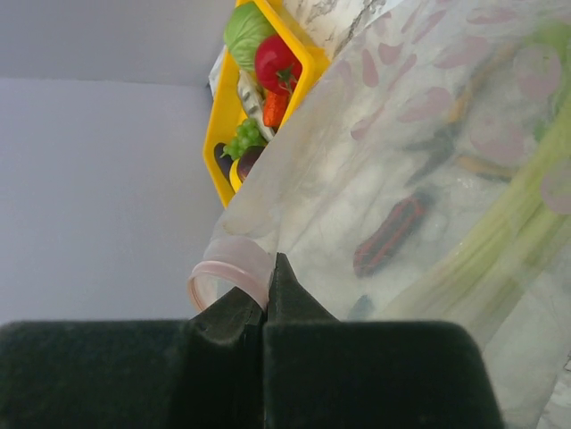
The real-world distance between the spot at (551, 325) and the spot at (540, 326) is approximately 0.4 in.
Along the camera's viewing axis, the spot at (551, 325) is 11.4 in out.
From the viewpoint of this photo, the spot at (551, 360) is 11.4 in away.
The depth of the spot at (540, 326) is 11.7 in.
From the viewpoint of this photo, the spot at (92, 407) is 1.2 in away.
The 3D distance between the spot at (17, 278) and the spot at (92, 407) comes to 31.2 in.
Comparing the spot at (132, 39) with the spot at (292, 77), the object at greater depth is the spot at (132, 39).
